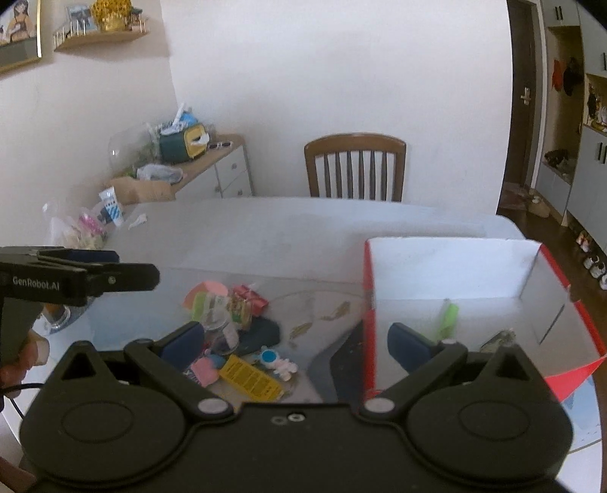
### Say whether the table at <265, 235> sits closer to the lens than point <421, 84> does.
yes

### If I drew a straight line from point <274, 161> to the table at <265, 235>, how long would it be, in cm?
roughly 85.5 cm

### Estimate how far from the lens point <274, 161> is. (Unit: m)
roughly 1.325 m

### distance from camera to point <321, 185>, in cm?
roughly 128.8 cm

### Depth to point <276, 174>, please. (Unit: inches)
roughly 53.8 in

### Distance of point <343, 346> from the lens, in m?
roughly 0.353 m

